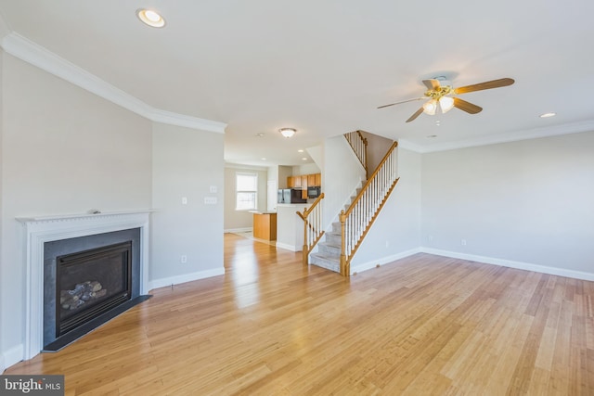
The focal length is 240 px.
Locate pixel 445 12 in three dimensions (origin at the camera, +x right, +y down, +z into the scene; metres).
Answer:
(0.98, -1.22, 1.58)

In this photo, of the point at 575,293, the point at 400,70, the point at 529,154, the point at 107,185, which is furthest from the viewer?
the point at 529,154

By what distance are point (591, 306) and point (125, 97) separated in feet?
20.8

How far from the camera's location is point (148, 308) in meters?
2.92

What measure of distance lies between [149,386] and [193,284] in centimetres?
205

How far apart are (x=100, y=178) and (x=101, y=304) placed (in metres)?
1.42

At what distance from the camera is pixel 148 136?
3.38 m

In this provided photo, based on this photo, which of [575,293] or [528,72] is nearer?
[528,72]

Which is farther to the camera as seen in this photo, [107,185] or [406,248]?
[406,248]

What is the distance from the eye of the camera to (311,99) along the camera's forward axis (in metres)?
3.00

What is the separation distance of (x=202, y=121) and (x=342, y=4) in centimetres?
287

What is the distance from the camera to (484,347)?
2.22 meters

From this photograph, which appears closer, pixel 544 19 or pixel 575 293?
pixel 544 19

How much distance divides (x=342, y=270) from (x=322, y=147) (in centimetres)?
251

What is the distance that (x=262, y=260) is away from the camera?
5.15 meters

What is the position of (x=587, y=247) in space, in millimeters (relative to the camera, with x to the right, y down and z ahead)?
(4795, 813, 3986)

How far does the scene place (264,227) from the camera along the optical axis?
7426 mm

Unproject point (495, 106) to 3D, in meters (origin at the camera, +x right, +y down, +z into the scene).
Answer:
(2.63, -1.22, 3.20)

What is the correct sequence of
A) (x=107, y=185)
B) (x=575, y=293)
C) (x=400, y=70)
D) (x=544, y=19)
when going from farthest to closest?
(x=575, y=293), (x=107, y=185), (x=400, y=70), (x=544, y=19)

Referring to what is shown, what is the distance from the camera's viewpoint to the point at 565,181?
4.14m

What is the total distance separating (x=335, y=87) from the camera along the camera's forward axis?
2.67m

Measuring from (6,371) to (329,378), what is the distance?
8.10 ft

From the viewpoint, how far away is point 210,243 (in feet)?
13.2
